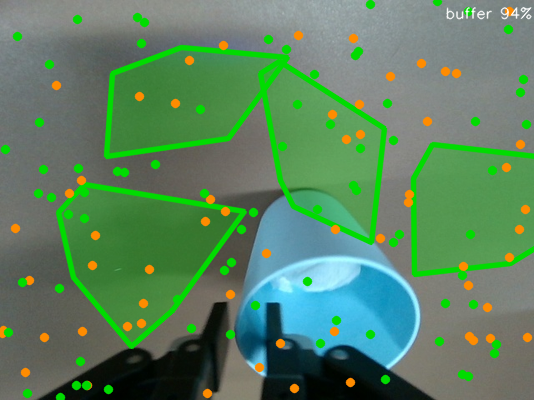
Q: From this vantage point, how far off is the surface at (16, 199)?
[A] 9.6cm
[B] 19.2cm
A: B
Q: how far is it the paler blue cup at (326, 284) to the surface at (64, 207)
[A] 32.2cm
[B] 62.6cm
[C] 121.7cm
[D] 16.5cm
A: D
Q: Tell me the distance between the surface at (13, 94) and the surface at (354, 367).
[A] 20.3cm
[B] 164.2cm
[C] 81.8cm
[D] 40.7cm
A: A
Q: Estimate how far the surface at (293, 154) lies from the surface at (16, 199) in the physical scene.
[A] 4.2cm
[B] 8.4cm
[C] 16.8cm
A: C
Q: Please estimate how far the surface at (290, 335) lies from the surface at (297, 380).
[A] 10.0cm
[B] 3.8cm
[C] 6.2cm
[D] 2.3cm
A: B
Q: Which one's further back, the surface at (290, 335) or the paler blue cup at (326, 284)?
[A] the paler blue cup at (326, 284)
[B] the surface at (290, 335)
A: A
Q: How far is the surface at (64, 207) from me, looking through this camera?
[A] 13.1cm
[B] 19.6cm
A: B
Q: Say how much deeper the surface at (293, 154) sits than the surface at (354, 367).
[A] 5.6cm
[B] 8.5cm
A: B
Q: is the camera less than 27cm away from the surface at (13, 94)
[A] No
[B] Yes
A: B
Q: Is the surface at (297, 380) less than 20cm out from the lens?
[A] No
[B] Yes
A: B
